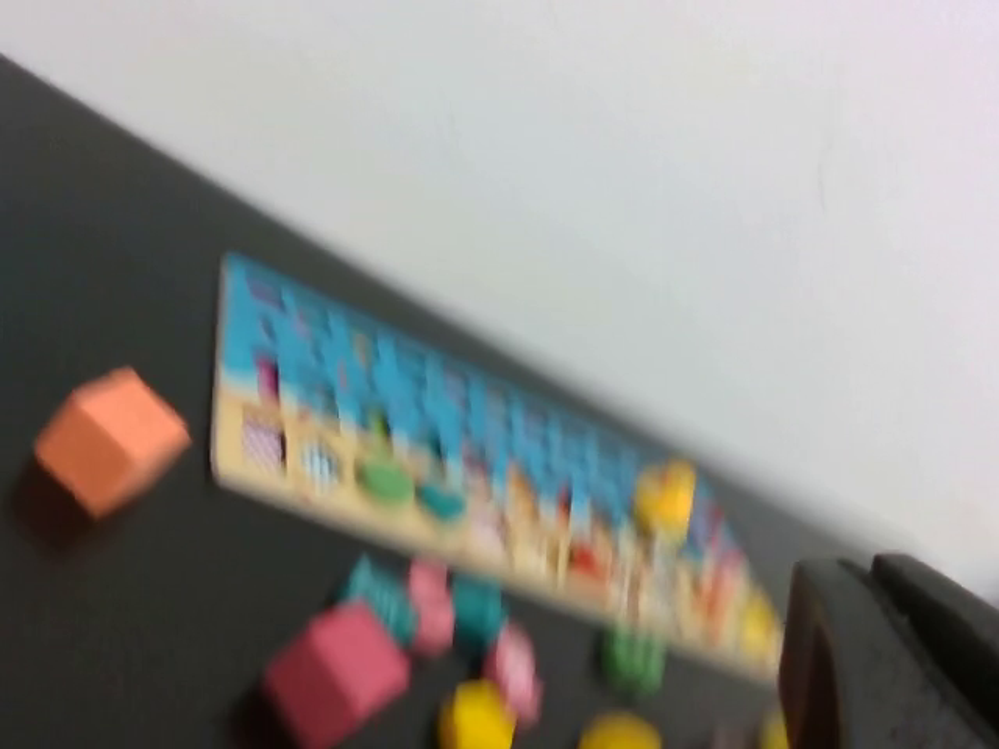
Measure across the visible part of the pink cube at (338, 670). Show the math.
Physical span ≈ 5.2 cm
Edge pixels: (281, 713), (387, 634)
Span in the image = √((387 − 281)² + (713 − 634)²) = 132 px
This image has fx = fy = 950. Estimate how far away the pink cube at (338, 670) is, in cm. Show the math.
Depth = focal length × physical span ÷ span in the image = 950 × 5.2 ÷ 132 = 37.4 cm
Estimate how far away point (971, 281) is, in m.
0.903
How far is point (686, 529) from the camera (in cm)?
76.4
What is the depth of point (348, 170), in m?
0.699
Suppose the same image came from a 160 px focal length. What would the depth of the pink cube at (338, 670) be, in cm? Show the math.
Depth = focal length × physical span ÷ span in the image = 160 × 5.2 ÷ 132 = 6.3 cm
